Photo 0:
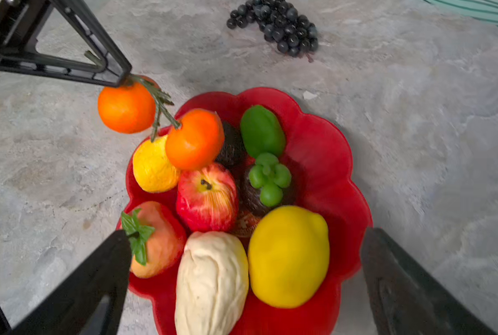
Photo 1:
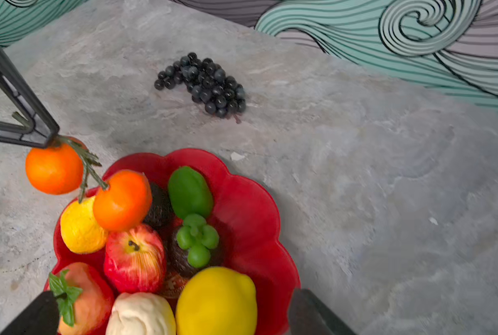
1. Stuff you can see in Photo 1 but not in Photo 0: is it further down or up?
Up
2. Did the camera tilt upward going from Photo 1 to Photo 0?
No
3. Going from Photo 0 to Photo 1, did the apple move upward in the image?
No
